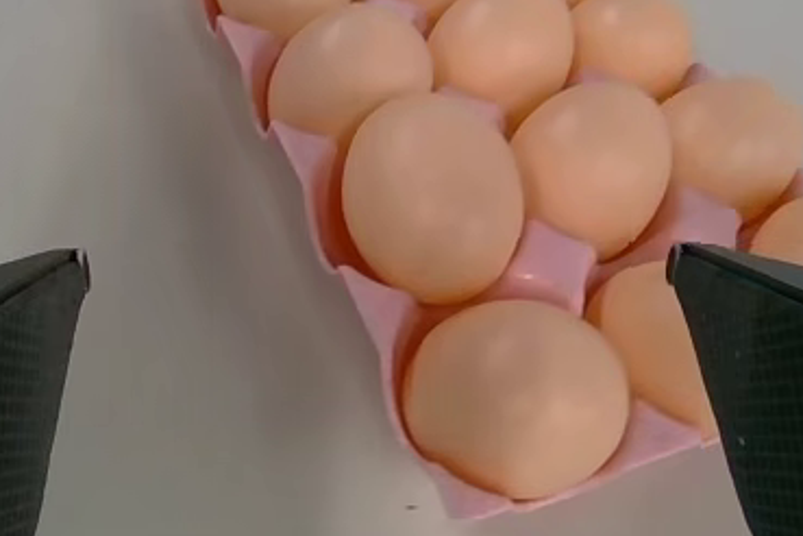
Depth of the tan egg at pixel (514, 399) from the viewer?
6.4 inches.

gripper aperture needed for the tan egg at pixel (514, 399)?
1.7 inches.

